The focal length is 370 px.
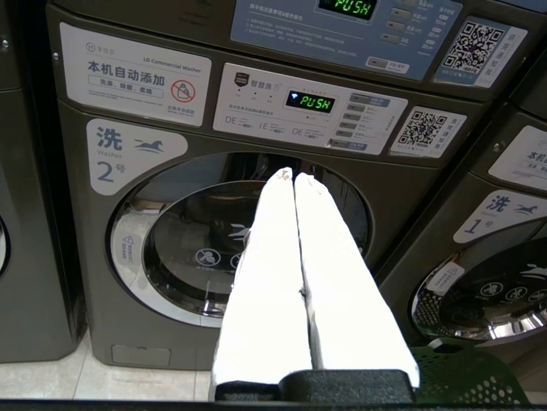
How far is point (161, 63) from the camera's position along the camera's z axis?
1.583ft

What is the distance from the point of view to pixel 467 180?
71.7 cm

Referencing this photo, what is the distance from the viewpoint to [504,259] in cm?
86.5

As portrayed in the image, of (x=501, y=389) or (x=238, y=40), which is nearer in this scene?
(x=238, y=40)

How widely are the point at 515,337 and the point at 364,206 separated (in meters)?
0.729

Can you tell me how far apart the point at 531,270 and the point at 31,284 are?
1156 mm

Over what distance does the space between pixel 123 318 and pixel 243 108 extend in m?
0.647

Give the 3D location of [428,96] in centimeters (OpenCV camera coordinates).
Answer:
(23.2, -16.3, 56.9)

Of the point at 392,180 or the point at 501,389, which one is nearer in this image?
the point at 392,180

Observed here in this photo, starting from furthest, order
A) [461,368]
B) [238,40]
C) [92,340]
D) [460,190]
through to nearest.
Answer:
[461,368], [92,340], [460,190], [238,40]

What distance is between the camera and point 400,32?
0.489m

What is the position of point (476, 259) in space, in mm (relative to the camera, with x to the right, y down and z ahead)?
(453, 120, 851)

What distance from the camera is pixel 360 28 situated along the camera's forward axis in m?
0.478

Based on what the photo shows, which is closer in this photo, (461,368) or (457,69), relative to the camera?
(457,69)

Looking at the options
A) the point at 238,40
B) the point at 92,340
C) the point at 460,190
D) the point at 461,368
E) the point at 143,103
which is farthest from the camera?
the point at 461,368

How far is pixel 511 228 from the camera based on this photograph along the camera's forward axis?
0.777 meters

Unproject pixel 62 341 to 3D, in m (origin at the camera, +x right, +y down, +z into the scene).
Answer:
(-0.582, 0.374, 1.002)

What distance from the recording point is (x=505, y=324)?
41.53 inches

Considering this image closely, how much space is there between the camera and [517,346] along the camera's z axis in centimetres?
116.7

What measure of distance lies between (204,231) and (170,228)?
0.221ft

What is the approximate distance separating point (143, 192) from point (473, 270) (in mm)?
751

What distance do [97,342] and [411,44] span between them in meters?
1.020

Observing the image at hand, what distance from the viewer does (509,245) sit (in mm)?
822
